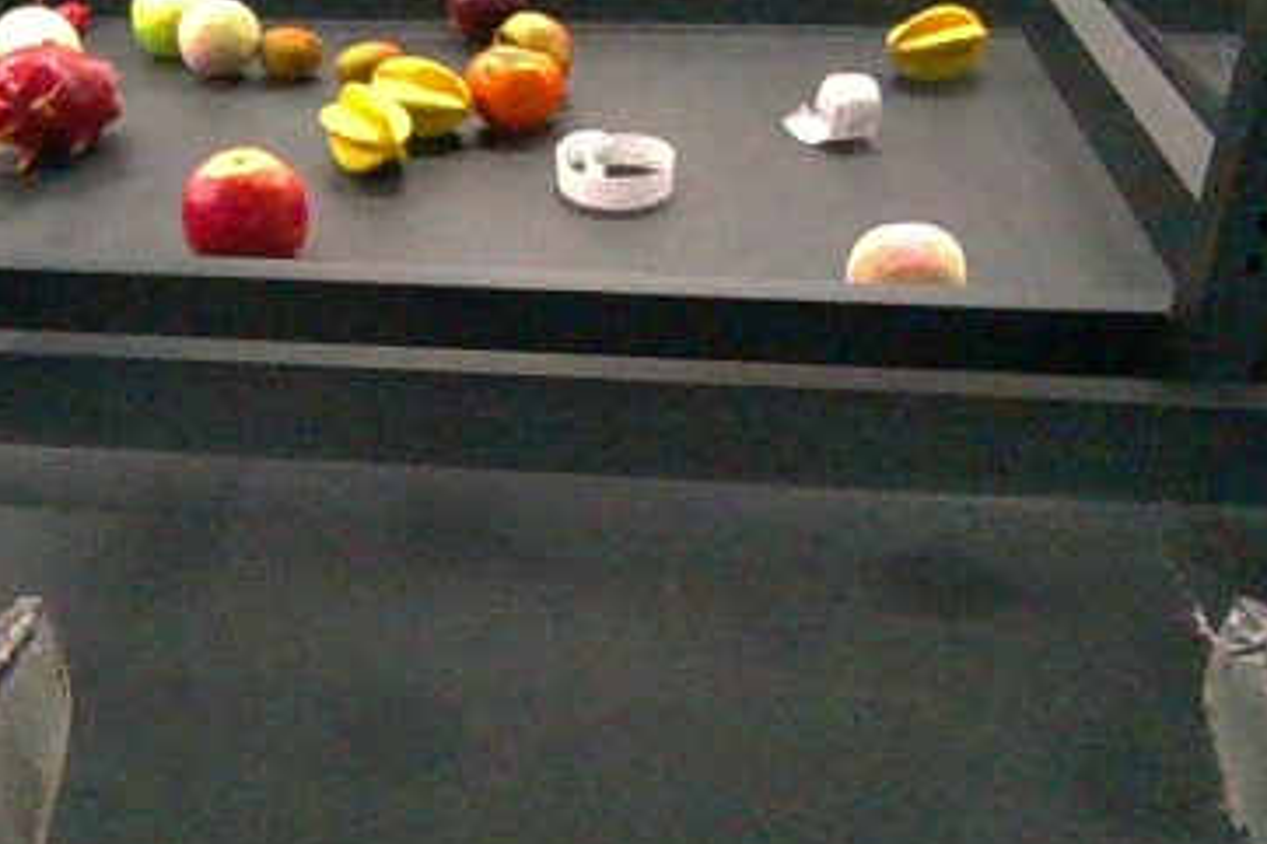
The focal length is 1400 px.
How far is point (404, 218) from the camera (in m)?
1.15
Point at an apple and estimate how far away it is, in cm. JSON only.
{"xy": [246, 208], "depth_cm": 102.7}
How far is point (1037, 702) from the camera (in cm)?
67.0
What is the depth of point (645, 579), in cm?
75.4
